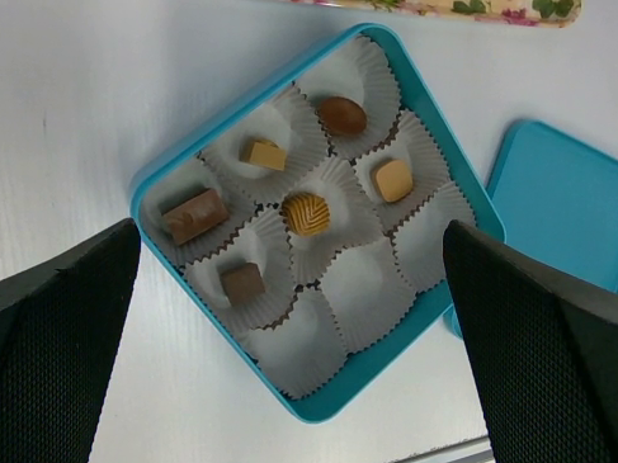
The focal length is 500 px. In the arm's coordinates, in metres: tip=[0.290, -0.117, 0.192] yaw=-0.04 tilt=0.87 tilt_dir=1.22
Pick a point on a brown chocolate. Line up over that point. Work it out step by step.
Brown chocolate: at (194, 217)
Spot straight below the gripper: (200, 187)
Error right in the picture ≈ -0.005 m
Error up in the picture ≈ -0.017 m
Picture right, in the arm's axes = (cos(yaw), sin(yaw)) = (cos(-0.04), sin(-0.04)) = (0.999, -0.040)
Picture up, in the arm's axes = (-sin(yaw), cos(yaw)) = (0.040, 0.999)
Move = error right × picture right + error up × picture up = -0.005 × (0.999, -0.040) + (-0.017) × (0.040, 0.999) = (-0.006, -0.017) m
New position = tip + move = (0.290, -0.117) + (-0.006, -0.017) = (0.284, -0.134) m
Distance to move = √((-0.006)² + (-0.017)²) = 0.018 m
Lined up to begin with (within 0.02 m)? 0.018 < 0.02, so yes
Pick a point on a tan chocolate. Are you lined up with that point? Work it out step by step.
Tan chocolate: at (392, 176)
Spot straight below the gripper: (200, 187)
Error right in the picture ≈ 0.132 m
Error up in the picture ≈ 0.004 m
Picture right, in the arm's axes = (cos(yaw), sin(yaw)) = (cos(-0.04), sin(-0.04)) = (0.999, -0.040)
Picture up, in the arm's axes = (-sin(yaw), cos(yaw)) = (0.040, 0.999)
Move = error right × picture right + error up × picture up = 0.132 × (0.999, -0.040) + 0.004 × (0.040, 0.999) = (0.132, -0.001) m
New position = tip + move = (0.290, -0.117) + (0.132, -0.001) = (0.422, -0.118) m
Distance to move = √(0.132² + (-0.001)²) = 0.132 m
Lined up (within 0.02 m)? 0.132 ≥ 0.02, so no
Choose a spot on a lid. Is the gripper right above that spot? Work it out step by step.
Lid: at (575, 208)
Spot straight below the gripper: (200, 187)
Error right in the picture ≈ 0.323 m
Error up in the picture ≈ -0.029 m
Picture right, in the arm's axes = (cos(yaw), sin(yaw)) = (cos(-0.04), sin(-0.04)) = (0.999, -0.040)
Picture up, in the arm's axes = (-sin(yaw), cos(yaw)) = (0.040, 0.999)
Move = error right × picture right + error up × picture up = 0.323 × (0.999, -0.040) + (-0.029) × (0.040, 0.999) = (0.322, -0.042) m
New position = tip + move = (0.290, -0.117) + (0.322, -0.042) = (0.612, -0.159) m
Distance to move = √(0.322² + (-0.042)²) = 0.325 m
Lined up (within 0.02 m)? 0.325 ≥ 0.02, so no
